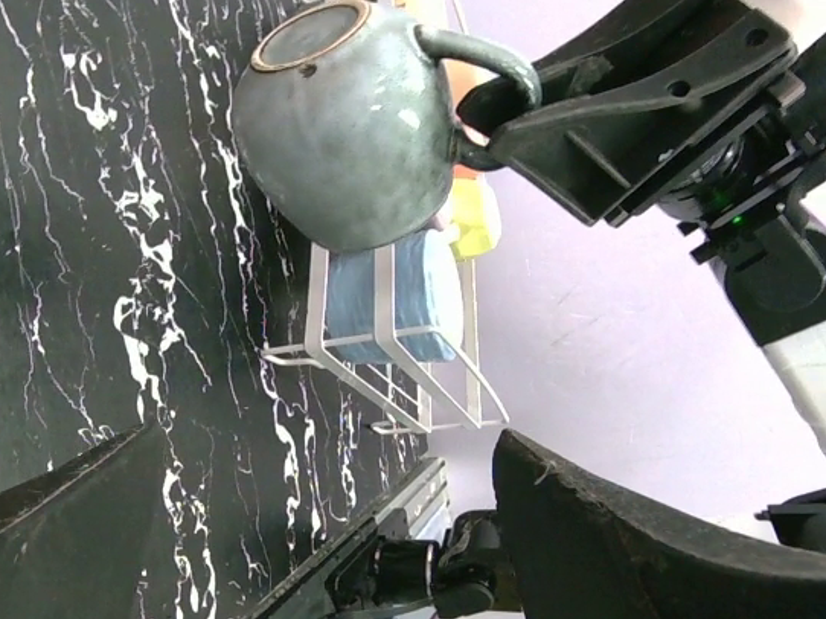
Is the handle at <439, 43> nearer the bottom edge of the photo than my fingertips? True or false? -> false
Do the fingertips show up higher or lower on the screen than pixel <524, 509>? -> higher
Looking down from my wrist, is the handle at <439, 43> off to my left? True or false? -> false
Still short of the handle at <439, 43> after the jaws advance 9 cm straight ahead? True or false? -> true
